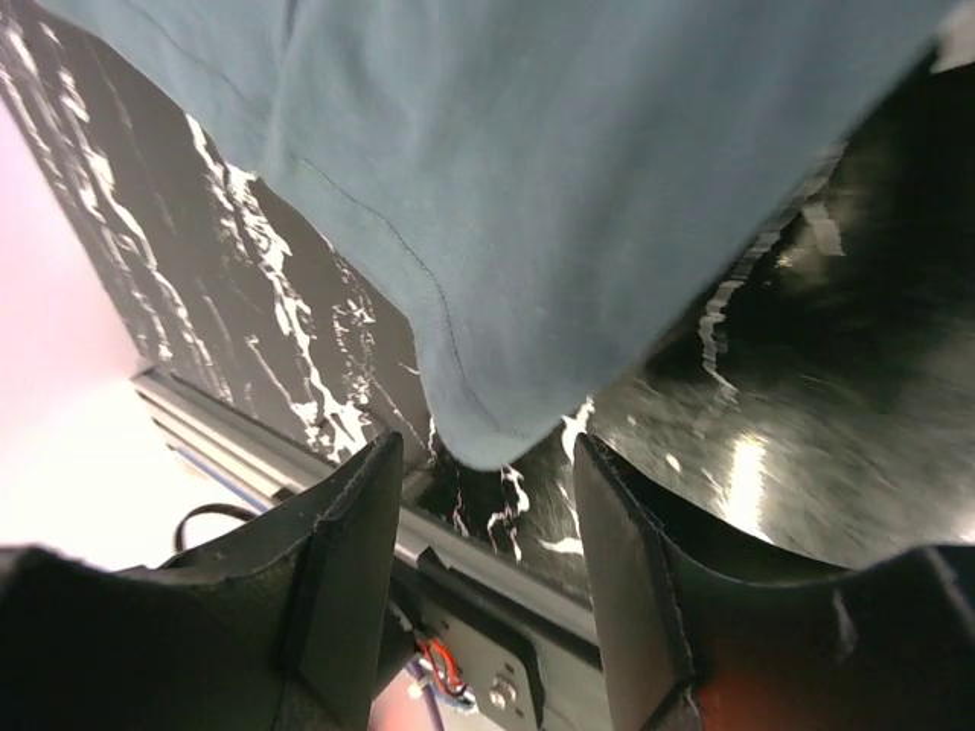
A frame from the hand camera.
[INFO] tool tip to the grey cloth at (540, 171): 3 inches
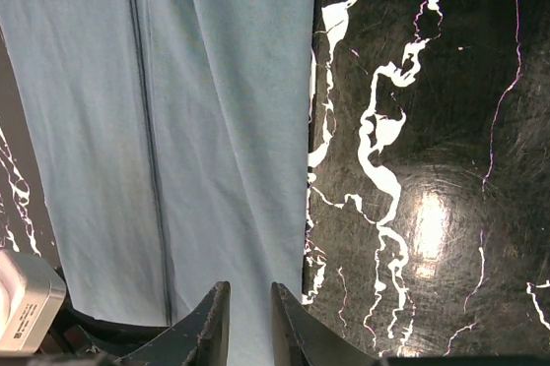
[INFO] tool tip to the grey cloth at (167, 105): 6 inches
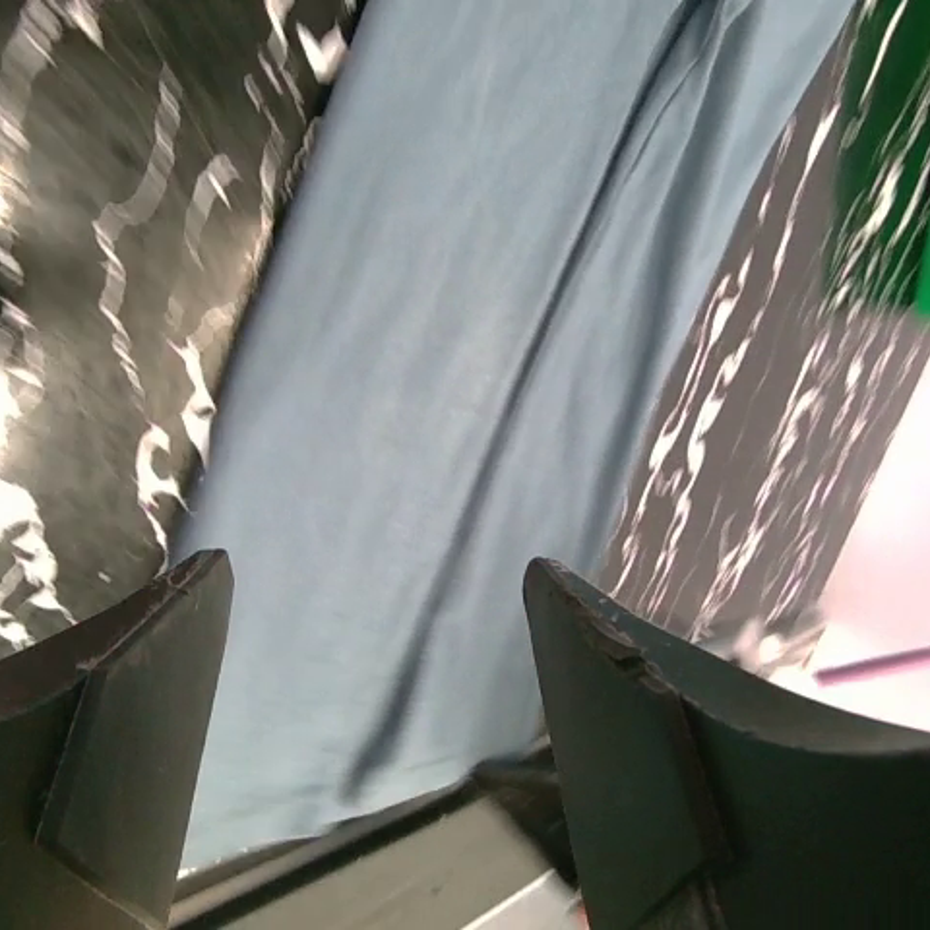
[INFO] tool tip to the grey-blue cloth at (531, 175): 7 inches
